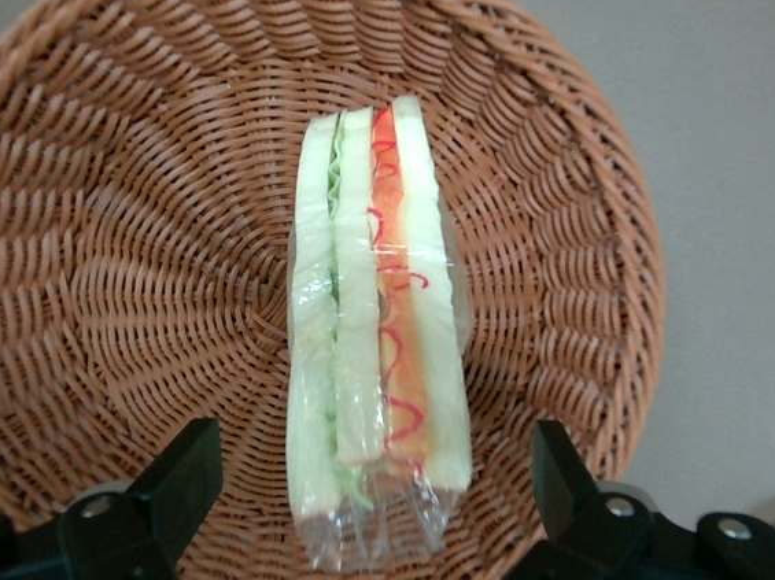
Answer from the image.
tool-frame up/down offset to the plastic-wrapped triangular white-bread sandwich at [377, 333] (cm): up: 3
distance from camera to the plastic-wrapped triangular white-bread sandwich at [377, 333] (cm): 15
